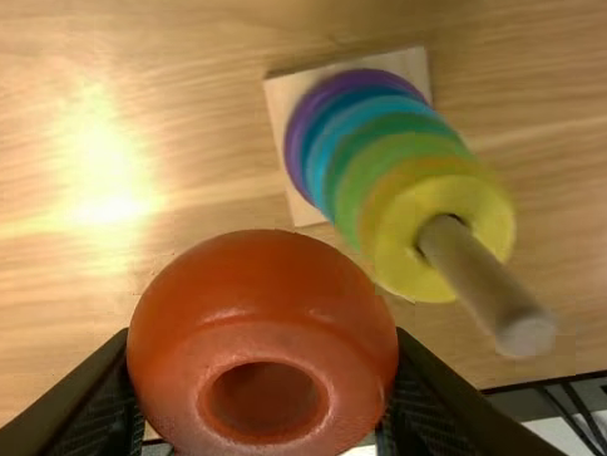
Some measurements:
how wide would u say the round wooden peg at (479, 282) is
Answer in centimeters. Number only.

1.3

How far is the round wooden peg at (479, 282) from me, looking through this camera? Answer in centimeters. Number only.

11.8

